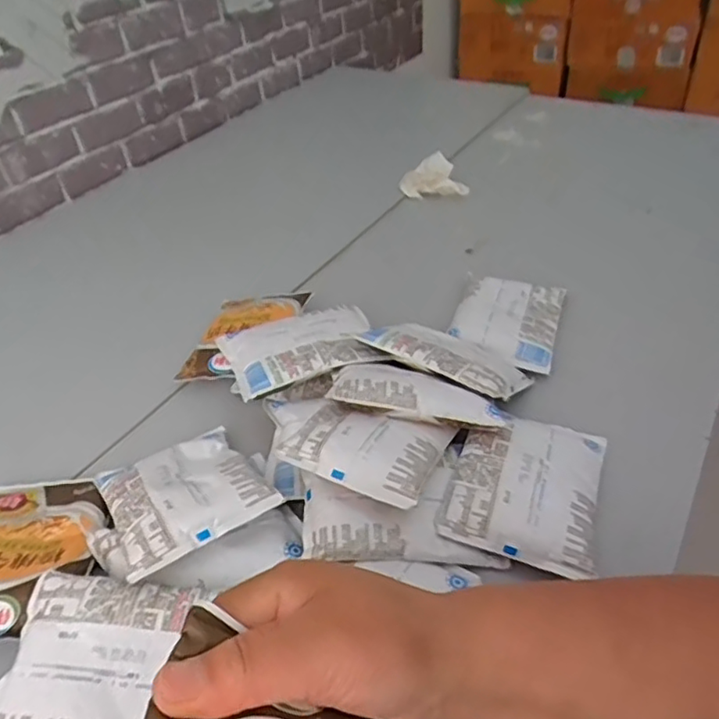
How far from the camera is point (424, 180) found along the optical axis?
78.4cm

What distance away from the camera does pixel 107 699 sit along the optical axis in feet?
1.059

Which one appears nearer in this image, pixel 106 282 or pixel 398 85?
pixel 106 282

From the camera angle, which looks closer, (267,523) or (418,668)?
(418,668)

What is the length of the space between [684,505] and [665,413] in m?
0.342

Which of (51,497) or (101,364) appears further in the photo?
(101,364)

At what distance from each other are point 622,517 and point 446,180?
1.542 m

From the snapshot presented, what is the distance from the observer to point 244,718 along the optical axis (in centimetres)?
21.8

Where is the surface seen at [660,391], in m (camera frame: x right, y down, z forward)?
(0.820, 0.088, 1.671)

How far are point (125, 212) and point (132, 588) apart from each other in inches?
28.37

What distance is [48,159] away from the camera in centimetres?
80.7

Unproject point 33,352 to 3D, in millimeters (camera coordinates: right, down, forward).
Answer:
(-446, -9, 839)

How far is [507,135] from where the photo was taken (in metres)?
0.917

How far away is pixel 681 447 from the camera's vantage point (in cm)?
176.7

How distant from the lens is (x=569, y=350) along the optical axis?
163.1 centimetres

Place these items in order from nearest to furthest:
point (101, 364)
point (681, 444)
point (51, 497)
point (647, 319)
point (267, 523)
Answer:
1. point (267, 523)
2. point (51, 497)
3. point (101, 364)
4. point (647, 319)
5. point (681, 444)

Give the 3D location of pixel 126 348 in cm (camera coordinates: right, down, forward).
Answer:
(-36.0, -1.7, 94.7)

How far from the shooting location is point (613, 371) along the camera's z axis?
173.2 cm

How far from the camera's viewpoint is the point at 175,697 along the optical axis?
211 mm

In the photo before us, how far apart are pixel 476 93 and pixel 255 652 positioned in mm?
1042

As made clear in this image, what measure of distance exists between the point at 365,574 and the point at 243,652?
63 millimetres

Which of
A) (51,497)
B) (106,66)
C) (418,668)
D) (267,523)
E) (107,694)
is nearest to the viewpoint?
(418,668)

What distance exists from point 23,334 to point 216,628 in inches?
28.40
